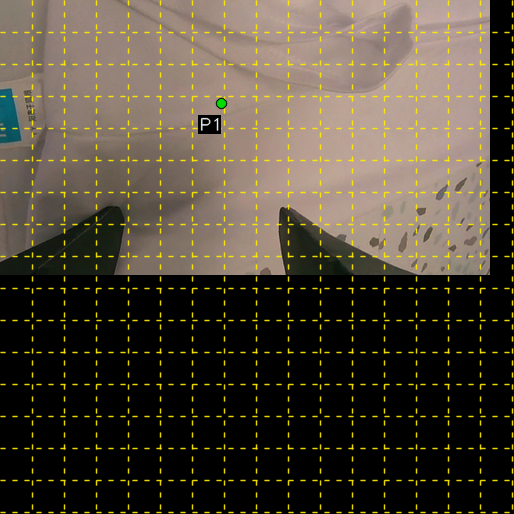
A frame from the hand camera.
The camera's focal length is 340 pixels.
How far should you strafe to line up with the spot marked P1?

With respect to the gripper tips, the lateral displacement of the spot marked P1 is 0.010 m right.

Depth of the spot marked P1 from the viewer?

The camera is separated from the spot marked P1 by 0.161 m.

